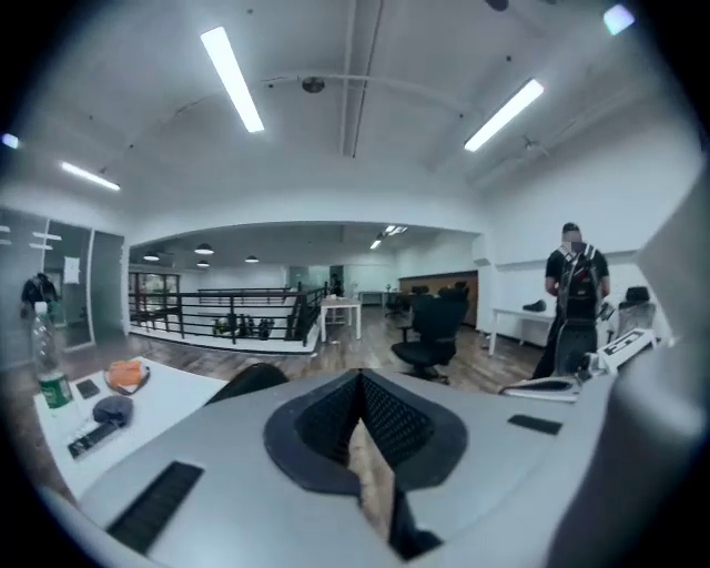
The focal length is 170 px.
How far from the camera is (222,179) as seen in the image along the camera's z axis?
98.29 inches

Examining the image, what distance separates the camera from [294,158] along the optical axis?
258.7 cm

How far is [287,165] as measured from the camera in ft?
8.570

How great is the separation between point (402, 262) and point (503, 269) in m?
3.486

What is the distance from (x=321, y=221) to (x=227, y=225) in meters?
1.851

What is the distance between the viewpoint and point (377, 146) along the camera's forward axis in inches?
99.90

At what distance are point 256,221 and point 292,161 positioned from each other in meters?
1.311

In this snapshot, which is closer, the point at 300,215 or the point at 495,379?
the point at 495,379

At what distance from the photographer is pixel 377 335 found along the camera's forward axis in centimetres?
375.3

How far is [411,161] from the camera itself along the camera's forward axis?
2836 mm

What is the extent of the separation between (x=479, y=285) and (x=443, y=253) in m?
1.847

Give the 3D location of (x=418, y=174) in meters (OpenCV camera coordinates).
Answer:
(1.221, -2.217, 2.871)

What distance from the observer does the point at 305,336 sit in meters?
2.835

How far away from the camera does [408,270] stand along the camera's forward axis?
6063mm

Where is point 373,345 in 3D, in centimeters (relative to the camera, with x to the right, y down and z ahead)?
(30.7, 115.1, 311.7)

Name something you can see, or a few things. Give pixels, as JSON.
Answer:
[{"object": "person", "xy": [571, 292]}]

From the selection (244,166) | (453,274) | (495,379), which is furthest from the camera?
(453,274)

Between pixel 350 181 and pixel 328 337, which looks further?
pixel 328 337
